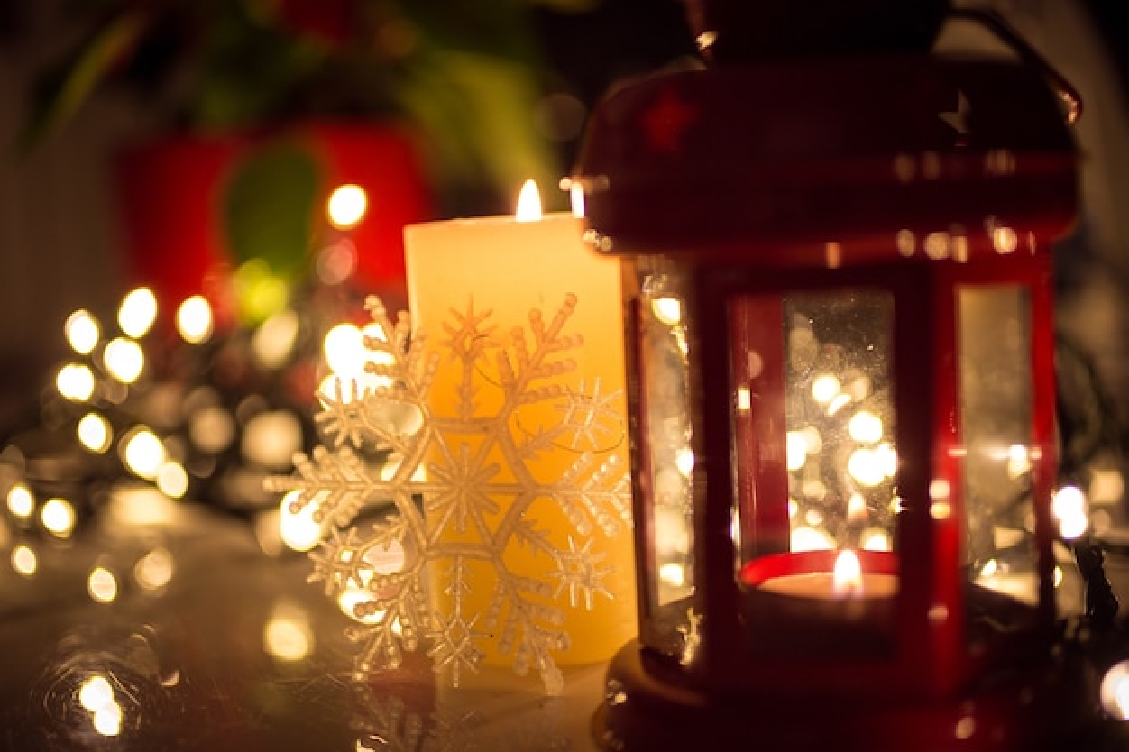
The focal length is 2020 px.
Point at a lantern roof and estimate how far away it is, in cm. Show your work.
Location: (832, 161)
Edge pixels: (579, 168), (1073, 154)
Span in pixels = √((1073 − 579)² + (168 − 154)²) = 494 px
Real span ≈ 11.3 cm
Distance from the camera = focal length × real span / span in pixels = 2020 × 11.3 / 494 = 46.2 cm
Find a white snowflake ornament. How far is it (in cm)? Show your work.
Location: (471, 495)
Edge pixels: (453, 314), (489, 660)
Span in pixels = √((489 − 453)² + (660 − 314)²) = 348 px
Real span ≈ 9.6 cm
Distance from the camera = focal length × real span / span in pixels = 2020 × 9.6 / 348 = 55.7 cm
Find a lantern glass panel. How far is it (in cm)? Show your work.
Location: (814, 469)
Edge pixels: (810, 293), (821, 653)
Span in pixels = √((821 − 810)² + (653 − 293)²) = 360 px
Real span ≈ 9.5 cm
Distance from the camera = focal length × real span / span in pixels = 2020 × 9.5 / 360 = 53.3 cm
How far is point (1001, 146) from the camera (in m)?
0.466
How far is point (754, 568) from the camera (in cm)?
54.9
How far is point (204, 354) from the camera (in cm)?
82.9
